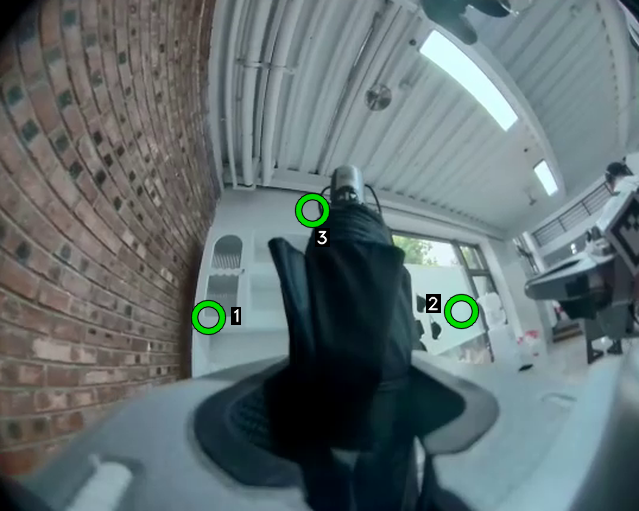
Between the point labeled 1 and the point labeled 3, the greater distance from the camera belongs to the point labeled 3.
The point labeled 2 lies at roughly 2046 mm from the camera.
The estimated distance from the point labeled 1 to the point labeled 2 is 2935 mm.
